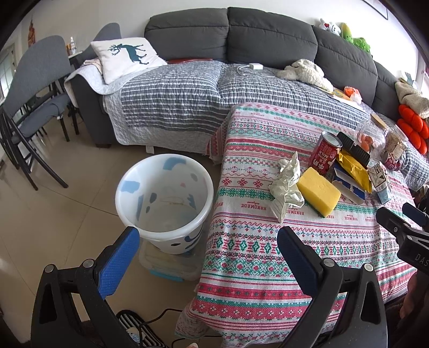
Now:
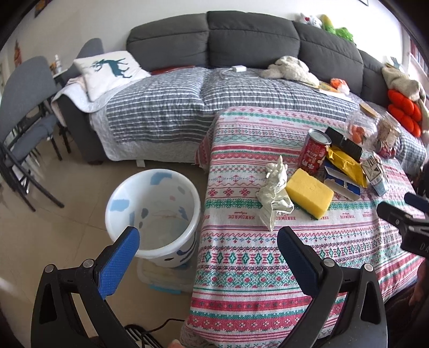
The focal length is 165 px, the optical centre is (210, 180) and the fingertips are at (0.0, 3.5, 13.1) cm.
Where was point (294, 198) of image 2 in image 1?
[304, 194]
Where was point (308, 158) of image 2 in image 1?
[319, 159]
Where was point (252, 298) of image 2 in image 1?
[259, 286]
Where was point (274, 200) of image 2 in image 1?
[287, 193]
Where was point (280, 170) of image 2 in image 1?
[295, 165]
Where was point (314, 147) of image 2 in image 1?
[326, 149]
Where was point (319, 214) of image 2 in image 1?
[326, 211]
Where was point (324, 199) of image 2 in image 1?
[332, 198]
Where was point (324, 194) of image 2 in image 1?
[332, 194]
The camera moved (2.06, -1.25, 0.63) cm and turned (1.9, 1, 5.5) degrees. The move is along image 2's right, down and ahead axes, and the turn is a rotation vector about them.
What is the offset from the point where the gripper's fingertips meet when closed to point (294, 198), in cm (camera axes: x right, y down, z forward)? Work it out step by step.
Same point in image 1: (304, 194)
Lens distortion: too large to triangulate
Estimated depth ≈ 24.2 cm
Right of the camera ≈ 13.8 cm
Down from the camera ≈ 3.0 cm
From the fingertips = (right, down, depth) − fingertips = (13.8, 3.0, 24.2) − (0.0, 3.5, 13.1) = (13.8, -0.5, 11.1) cm
Between the fingers? no
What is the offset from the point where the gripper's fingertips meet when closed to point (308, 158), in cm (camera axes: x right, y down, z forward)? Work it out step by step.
Same point in image 1: (319, 159)
Lens distortion: too large to triangulate
Estimated depth ≈ 27.3 cm
Right of the camera ≈ 18.8 cm
Down from the camera ≈ -4.1 cm
From the fingertips = (right, down, depth) − fingertips = (18.8, -4.1, 27.3) − (0.0, 3.5, 13.1) = (18.8, -7.6, 14.2) cm
Between the fingers? no
